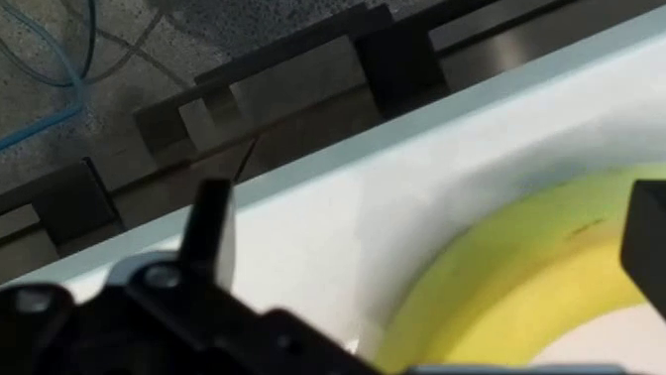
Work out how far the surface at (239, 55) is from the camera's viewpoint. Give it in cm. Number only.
108.6
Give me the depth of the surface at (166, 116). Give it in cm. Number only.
57.8
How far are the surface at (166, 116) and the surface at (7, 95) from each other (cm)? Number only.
63.7
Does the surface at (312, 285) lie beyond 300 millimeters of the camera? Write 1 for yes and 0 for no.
0
